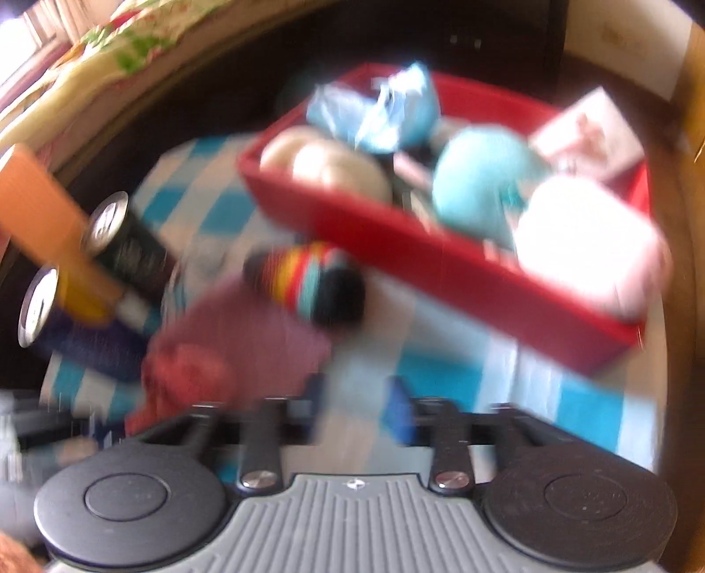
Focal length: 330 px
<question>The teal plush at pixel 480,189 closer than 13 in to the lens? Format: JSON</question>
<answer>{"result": true}</answer>
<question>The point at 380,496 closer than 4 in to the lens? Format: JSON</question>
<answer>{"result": true}</answer>
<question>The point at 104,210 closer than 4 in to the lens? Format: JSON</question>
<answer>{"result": false}</answer>
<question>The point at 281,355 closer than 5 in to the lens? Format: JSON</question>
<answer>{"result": false}</answer>
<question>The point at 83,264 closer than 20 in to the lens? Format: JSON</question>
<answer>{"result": true}</answer>
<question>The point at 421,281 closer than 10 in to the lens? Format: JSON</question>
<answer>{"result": true}</answer>
